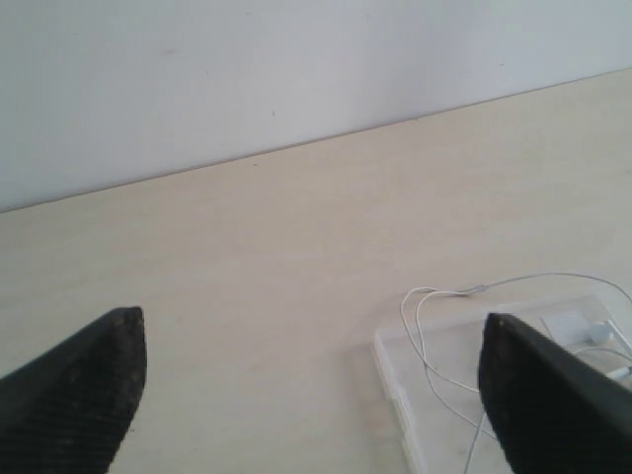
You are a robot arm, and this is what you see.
the spot at (68, 144) / the spot at (404, 221) distance (centimeters) ... 30.0
the spot at (582, 404) → the spot at (280, 112) length (centimeters) ... 41.7
the spot at (582, 404) camera distance (centimeters) ... 8.1
